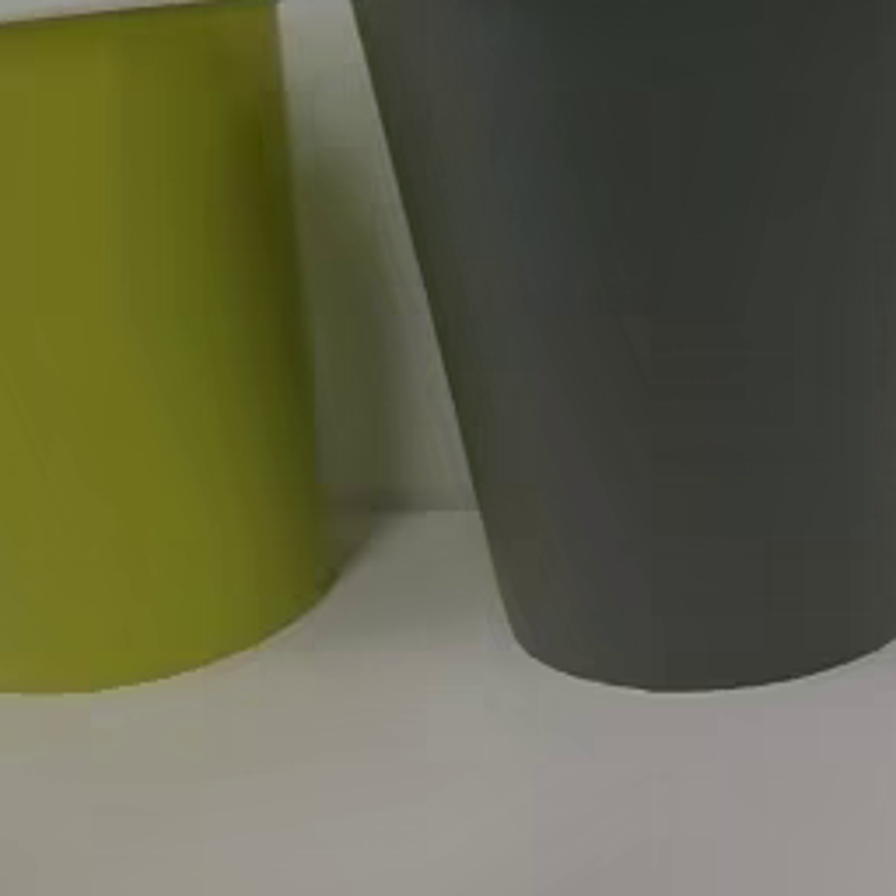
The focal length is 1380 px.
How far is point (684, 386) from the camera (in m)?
0.41
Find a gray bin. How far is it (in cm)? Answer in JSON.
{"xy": [684, 271], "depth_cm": 39.1}
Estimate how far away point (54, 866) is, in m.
0.39
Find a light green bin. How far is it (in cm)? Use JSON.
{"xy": [68, 334], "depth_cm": 44.9}
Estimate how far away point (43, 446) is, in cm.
46.3
